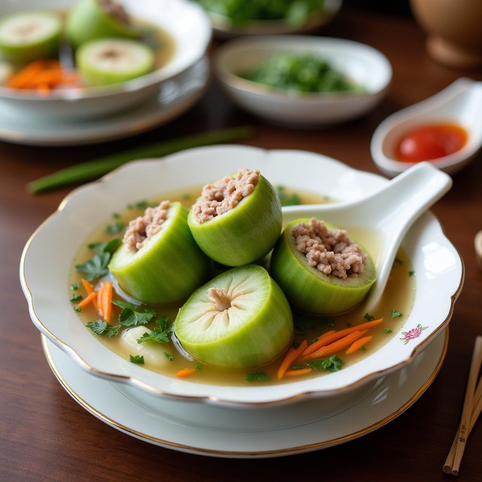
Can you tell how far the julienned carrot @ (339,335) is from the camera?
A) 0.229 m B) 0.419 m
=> B
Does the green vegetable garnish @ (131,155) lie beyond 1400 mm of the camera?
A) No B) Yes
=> A
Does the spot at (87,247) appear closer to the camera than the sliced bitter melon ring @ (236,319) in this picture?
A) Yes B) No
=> B
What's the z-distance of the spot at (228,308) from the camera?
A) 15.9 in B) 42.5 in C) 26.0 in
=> A
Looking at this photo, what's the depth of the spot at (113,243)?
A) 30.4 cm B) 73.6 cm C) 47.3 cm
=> C
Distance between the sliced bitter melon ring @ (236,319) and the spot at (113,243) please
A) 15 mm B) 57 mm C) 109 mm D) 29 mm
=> C
